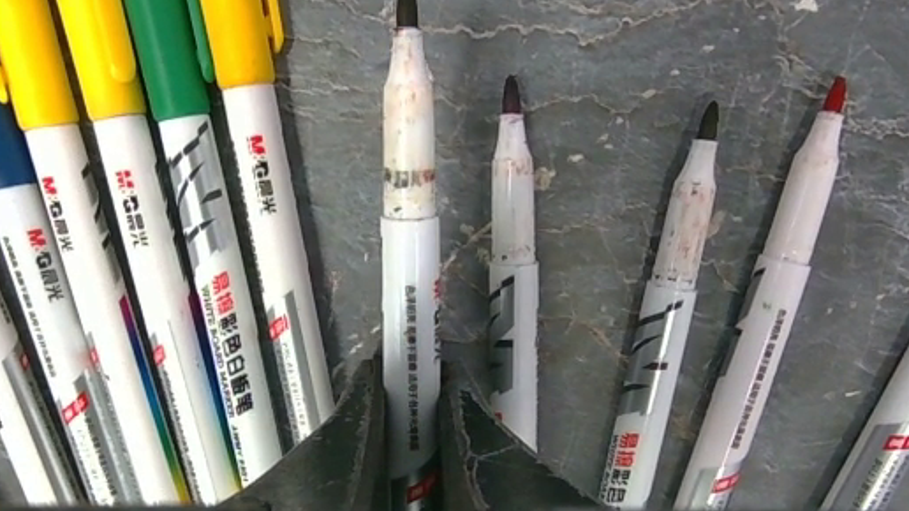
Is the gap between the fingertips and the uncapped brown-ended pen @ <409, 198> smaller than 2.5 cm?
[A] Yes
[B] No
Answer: [B]
